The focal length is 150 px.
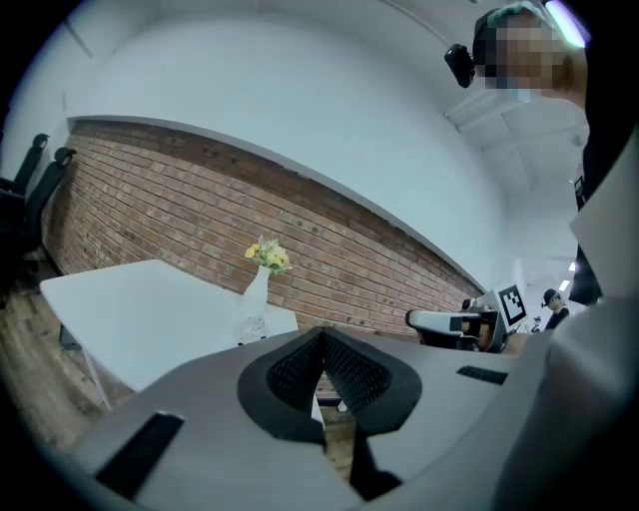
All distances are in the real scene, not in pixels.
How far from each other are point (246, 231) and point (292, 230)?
225 millimetres

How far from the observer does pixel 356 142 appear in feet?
2.132

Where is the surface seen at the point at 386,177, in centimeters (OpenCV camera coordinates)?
(35.1, -41.1, 70.9)

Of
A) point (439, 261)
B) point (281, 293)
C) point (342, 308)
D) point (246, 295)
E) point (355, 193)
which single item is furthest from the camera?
point (439, 261)

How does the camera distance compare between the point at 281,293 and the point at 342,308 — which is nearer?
the point at 281,293

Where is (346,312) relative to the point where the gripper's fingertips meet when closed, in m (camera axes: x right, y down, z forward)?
(0.149, 0.293, 0.744)

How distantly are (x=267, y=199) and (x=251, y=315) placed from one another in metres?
0.543

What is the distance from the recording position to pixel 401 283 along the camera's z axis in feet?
3.151

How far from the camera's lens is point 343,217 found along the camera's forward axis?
31.90 inches

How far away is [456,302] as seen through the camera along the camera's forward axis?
123.0cm

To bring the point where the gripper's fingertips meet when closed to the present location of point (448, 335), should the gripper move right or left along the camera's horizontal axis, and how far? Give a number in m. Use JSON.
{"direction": "right", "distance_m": 0.161}

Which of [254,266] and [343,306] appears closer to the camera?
[254,266]

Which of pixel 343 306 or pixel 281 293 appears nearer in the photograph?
pixel 281 293

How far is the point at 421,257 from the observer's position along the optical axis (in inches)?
39.54

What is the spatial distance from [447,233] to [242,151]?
1.384 m

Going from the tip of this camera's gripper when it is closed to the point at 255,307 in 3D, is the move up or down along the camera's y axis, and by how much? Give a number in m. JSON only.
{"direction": "down", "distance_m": 0.170}

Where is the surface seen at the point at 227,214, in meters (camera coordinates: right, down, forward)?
(-0.450, -0.197, 0.648)

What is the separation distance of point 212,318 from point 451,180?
164.6 centimetres

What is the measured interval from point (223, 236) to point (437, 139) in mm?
1601

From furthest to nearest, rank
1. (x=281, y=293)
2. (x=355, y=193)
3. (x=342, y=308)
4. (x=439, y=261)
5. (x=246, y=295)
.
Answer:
(x=439, y=261) → (x=342, y=308) → (x=281, y=293) → (x=355, y=193) → (x=246, y=295)

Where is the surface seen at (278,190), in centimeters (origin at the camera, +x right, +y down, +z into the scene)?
(-21.2, -32.4, 70.6)

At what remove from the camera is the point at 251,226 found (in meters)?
0.685

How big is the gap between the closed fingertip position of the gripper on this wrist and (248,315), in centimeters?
56.2

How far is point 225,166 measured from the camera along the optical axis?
0.621 metres

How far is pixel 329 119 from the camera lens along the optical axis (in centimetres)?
60.3

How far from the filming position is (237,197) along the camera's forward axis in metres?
0.655

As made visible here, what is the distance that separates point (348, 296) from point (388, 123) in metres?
1.085
